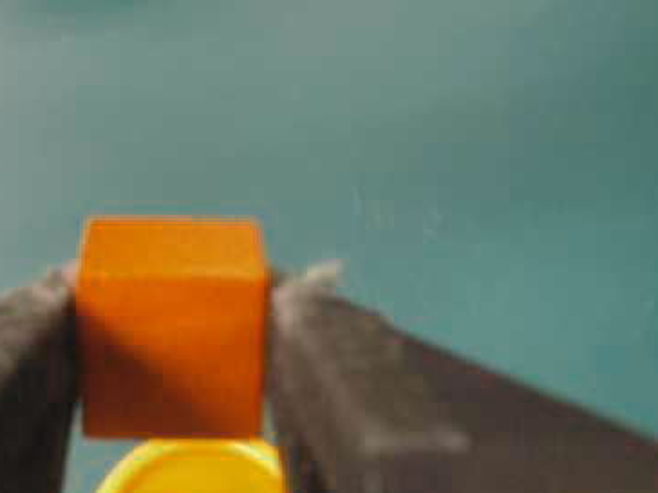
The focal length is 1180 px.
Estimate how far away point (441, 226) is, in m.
0.368
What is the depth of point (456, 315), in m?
0.355
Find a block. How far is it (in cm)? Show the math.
Location: (169, 288)
Opposite edges: (172, 219), (172, 436)
Apparent size = 436 - 219 = 217 px
Physical size ≈ 2.9 cm
Distance = focal length × physical size / apparent size = 1180 × 2.9 / 217 = 15.8 cm
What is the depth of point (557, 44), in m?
0.396
